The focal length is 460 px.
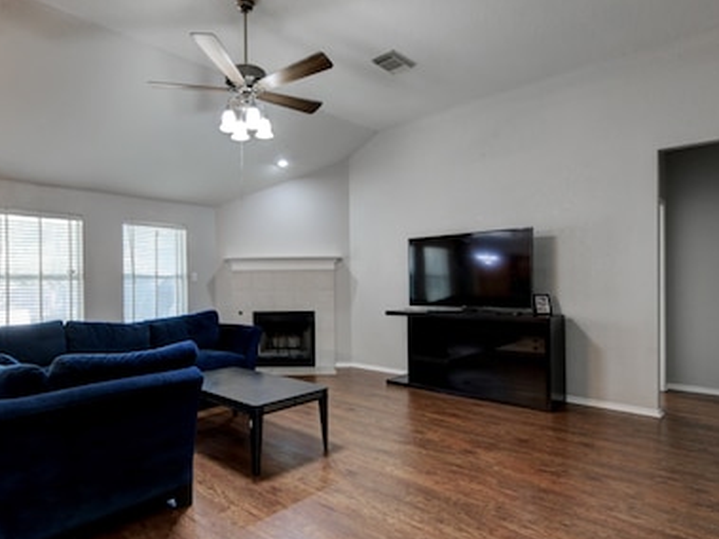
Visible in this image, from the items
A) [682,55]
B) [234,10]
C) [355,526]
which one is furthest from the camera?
[682,55]

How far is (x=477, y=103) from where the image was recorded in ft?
17.5

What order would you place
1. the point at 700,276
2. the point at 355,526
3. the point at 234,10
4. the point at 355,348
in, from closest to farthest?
the point at 355,526
the point at 234,10
the point at 700,276
the point at 355,348

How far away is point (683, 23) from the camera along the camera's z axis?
3.91m

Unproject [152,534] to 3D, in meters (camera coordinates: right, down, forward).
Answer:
(-1.05, 1.33, 2.15)

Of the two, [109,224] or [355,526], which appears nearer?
[355,526]

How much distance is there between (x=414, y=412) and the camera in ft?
14.2

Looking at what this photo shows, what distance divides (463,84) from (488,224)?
1481mm

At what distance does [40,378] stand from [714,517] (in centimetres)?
340

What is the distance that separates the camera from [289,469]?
9.71 feet

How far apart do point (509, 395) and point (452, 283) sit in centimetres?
128

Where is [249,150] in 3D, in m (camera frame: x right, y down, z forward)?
(-1.43, -1.48, 5.68)

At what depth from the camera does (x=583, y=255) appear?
4.69 m

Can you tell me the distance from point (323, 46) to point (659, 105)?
291 centimetres

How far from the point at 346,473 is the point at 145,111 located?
381 cm

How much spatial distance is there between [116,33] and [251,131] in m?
1.58

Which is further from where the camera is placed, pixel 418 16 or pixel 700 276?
pixel 700 276

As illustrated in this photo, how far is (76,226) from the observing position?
5.35m

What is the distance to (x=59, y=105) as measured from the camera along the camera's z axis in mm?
3854

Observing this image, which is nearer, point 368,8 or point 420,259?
point 368,8

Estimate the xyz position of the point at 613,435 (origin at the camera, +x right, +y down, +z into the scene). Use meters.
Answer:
(1.92, 1.30, 3.80)

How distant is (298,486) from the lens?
272 centimetres

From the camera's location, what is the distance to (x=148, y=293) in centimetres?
616
